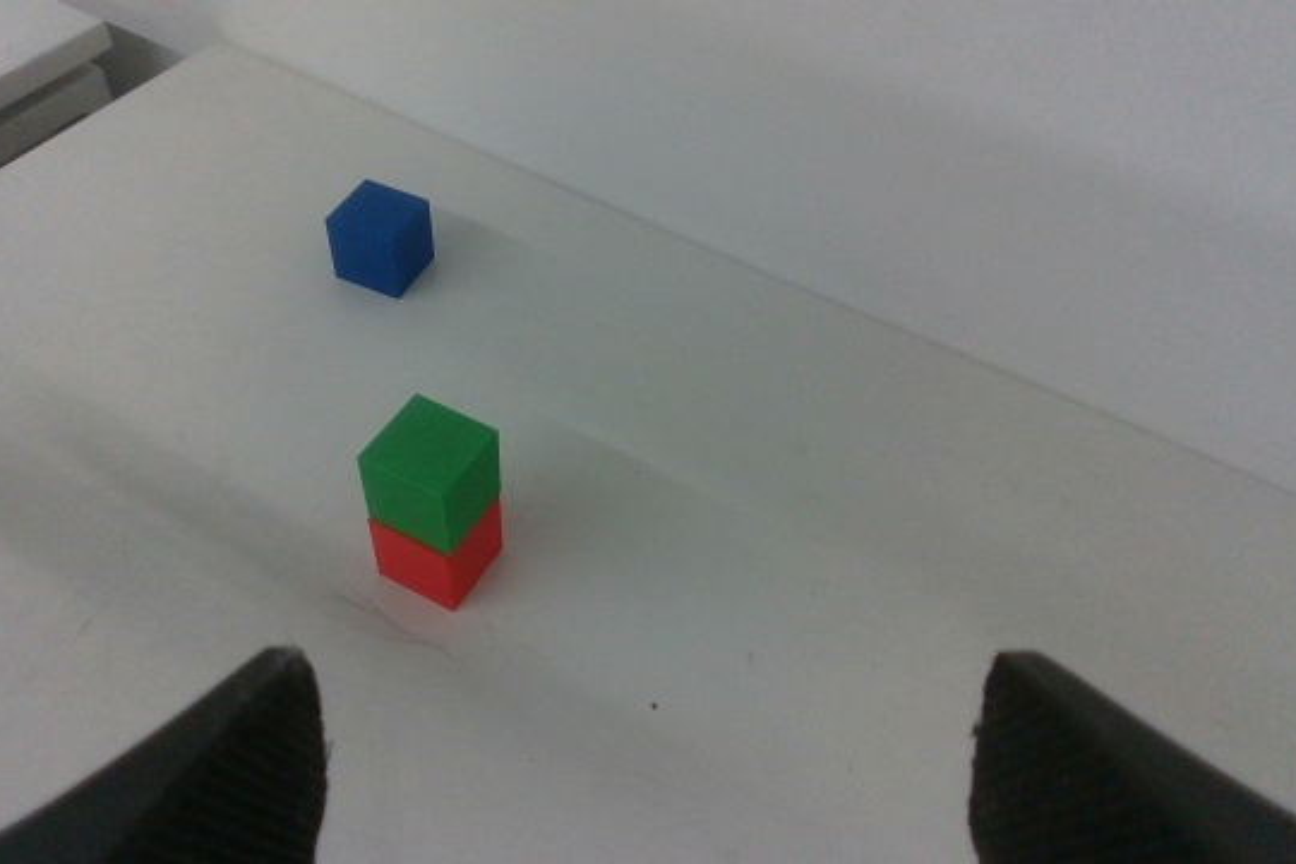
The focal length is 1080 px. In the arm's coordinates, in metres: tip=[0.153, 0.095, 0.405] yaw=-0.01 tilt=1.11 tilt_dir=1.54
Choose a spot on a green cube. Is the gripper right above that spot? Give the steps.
Green cube: at (428, 459)
Where the gripper would land: below the picture
Offset right in the picture ~ -0.075 m
Offset up in the picture ~ 0.290 m
Picture right, in the arm's axes = (cos(yaw), sin(yaw)) = (cos(-0.01), sin(-0.01)) = (1.000, -0.010)
Picture up, in the arm's axes = (-sin(yaw), cos(yaw)) = (0.010, 1.000)
Move = offset right * picture right + offset up * picture up = -0.075 * (1.000, -0.010) + 0.290 * (0.010, 1.000) = (-0.072, 0.291) m
Target = tip + move = (0.153, 0.095) + (-0.072, 0.291) = (0.081, 0.386) m
Length of the move = sqrt((-0.072)**2 + 0.291**2) = 0.300 m
Lined up (within 0.02 m)? 0.300 >= 0.02, so no
